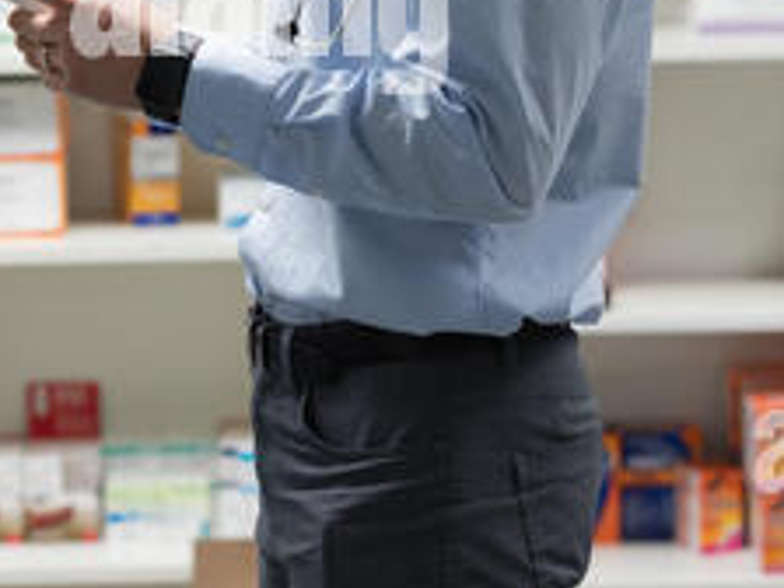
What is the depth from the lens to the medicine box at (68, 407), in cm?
363.9
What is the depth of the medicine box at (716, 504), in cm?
339.6
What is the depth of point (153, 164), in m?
3.443
